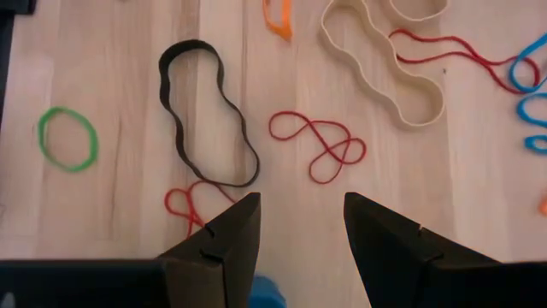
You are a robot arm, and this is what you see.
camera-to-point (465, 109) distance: 256 mm
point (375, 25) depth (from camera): 267 mm
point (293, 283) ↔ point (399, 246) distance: 194 mm
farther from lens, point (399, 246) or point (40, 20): Point (40, 20)
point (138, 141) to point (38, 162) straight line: 95 mm
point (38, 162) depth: 254 mm
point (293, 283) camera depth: 239 mm
